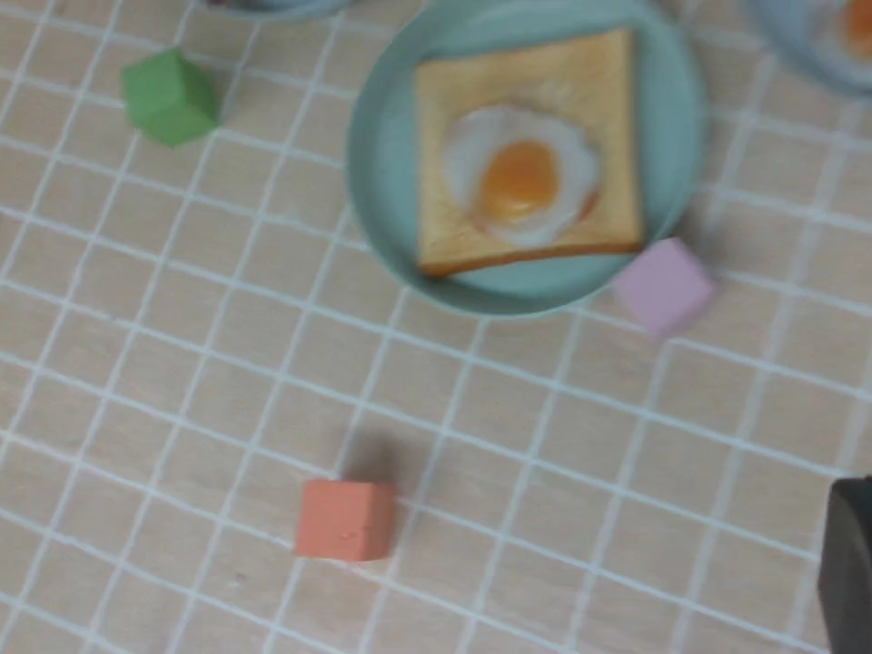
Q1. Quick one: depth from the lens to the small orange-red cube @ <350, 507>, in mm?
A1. 391 mm or so.

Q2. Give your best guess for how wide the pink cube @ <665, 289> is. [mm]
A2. Just about 38 mm.

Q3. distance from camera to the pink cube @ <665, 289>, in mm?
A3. Around 383 mm.

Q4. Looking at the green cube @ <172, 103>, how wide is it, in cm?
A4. Just about 4.9 cm.

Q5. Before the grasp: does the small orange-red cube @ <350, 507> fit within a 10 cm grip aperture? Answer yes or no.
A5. yes

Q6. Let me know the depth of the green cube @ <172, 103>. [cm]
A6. I'd say 44.8 cm.

